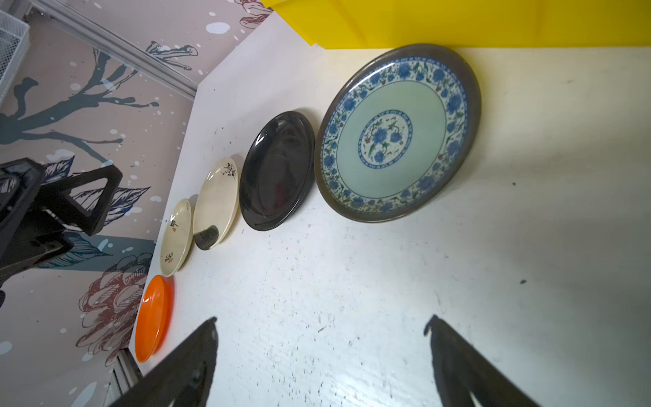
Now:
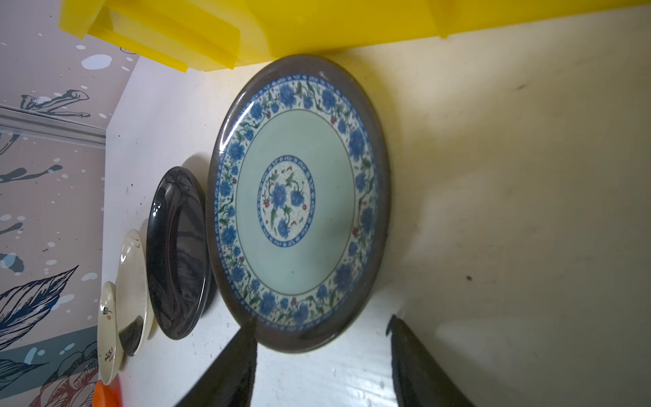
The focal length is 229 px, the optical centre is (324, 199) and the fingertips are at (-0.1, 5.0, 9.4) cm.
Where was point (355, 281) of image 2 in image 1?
[437, 181]
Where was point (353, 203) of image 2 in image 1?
[442, 140]
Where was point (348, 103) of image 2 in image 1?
[454, 77]
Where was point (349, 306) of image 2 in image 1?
[428, 195]
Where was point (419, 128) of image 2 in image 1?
[500, 99]
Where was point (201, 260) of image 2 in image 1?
[297, 178]
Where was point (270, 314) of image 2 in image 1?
[359, 208]
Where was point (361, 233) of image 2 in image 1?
[445, 156]
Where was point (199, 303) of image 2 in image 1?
[293, 206]
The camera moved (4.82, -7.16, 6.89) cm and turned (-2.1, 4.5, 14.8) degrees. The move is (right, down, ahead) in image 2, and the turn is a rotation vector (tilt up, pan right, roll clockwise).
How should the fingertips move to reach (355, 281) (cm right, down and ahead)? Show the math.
Same point in image 1: (437, 181)
Lens distortion: small
Corrected for the turn = (437, 181) rotated by (2.1, -4.5, -14.8) degrees = (407, 148)
Disparity in y = 148 − 281 = -133 px
Pixels from centre = 148 − 199 = -51 px
Depth = (focal length × move down − pixels from centre × move ahead) / disparity = (229 × (-7.16) − (-51) × 6.89) / (-133) = (-1639.64 − (-351.39)) / (-133) = -1288.25 / (-133) = 9.7 cm
Right of the camera ≈ 1.3 cm
Down from the camera ≈ 3.2 cm
From the fingertips = (right, down, depth) − fingertips = (1.3, 3.2, 9.7) − (-0.1, 5.0, 9.4) = (1.4, -1.8, 0.3) cm
Is that point where the fingertips would close? maybe
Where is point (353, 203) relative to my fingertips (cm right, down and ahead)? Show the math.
Same point in image 1: (442, 140)
Lens distortion: small
Corrected for the turn = (442, 140) rotated by (2.1, -4.5, -14.8) degrees = (402, 108)
Disparity in y = 108 − 203 = -95 px
Pixels from centre = 108 − 199 = -91 px
Depth = (focal length × move down − pixels from centre × move ahead) / disparity = (229 × (-7.16) − (-91) × 6.89) / (-95) = (-1639.64 − (-626.99)) / (-95) = -1012.65 / (-95) = 10.7 cm
Right of the camera = (x − centre x) × depth / focal length = (353 − 324) × 10.7 / 229 = 1.4 cm
Down from the camera = (y − centre y) × depth / focal length = (203 − 199) × 10.7 / 229 = 0.2 cm
From the fingertips = (right, down, depth) − fingertips = (1.4, 0.2, 10.7) − (-0.1, 5.0, 9.4) = (1.5, -4.8, 1.3) cm
Is that point where the fingertips would close? no
